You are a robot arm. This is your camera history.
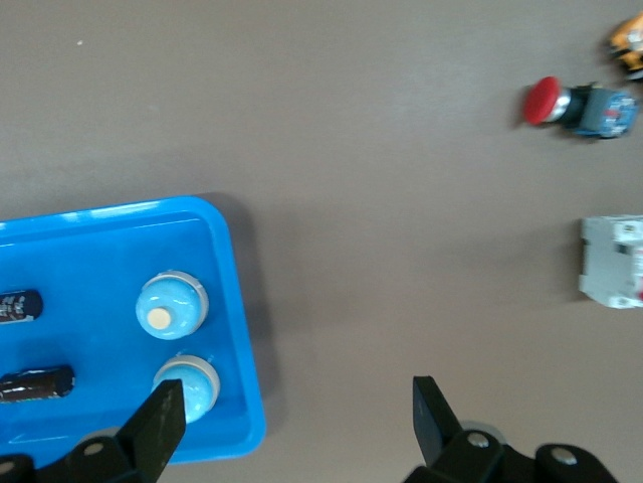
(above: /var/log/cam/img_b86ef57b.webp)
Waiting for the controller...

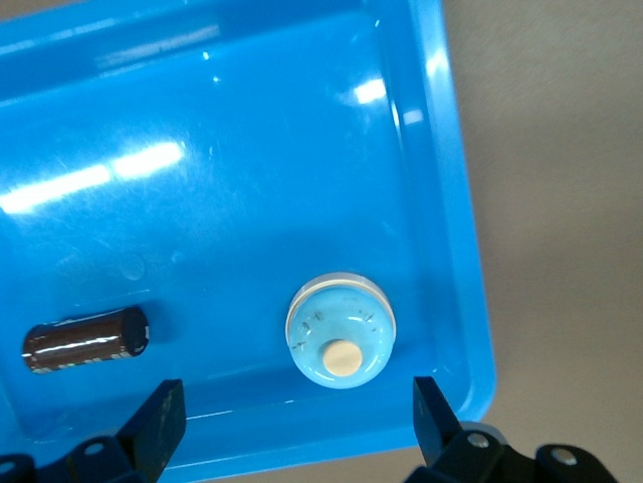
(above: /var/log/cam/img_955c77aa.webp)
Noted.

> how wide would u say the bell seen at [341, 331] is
approximately 61 millimeters
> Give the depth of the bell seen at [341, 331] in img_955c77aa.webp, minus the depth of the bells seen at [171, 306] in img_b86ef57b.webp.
-146 millimeters
